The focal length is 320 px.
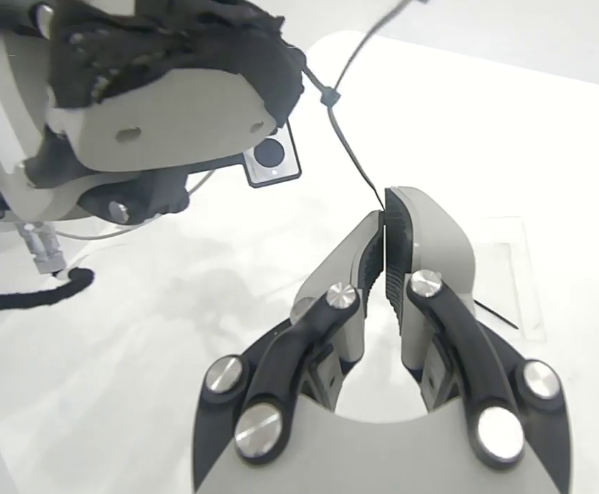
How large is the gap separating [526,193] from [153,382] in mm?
372

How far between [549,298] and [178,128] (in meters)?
0.27

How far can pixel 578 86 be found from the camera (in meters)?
0.27

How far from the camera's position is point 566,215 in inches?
9.11

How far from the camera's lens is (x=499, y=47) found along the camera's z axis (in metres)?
1.20

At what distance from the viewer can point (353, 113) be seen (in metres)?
0.39

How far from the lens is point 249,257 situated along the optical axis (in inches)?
13.55

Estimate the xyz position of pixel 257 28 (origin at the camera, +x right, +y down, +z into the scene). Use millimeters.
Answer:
(-10, -54, 76)

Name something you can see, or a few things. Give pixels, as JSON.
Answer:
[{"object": "zip tie", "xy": [327, 96]}]

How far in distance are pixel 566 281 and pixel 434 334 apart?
0.23 meters

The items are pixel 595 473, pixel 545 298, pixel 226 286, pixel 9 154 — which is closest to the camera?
pixel 9 154

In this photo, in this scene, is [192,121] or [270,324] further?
[270,324]

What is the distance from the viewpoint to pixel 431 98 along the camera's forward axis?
35.1cm

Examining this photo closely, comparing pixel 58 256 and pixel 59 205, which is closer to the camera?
pixel 59 205

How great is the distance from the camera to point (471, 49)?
126.4 centimetres

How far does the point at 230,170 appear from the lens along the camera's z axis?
16.30 inches

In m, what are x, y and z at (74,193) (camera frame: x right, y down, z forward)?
(-0.069, -0.019, 0.123)

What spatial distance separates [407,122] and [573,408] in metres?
0.31
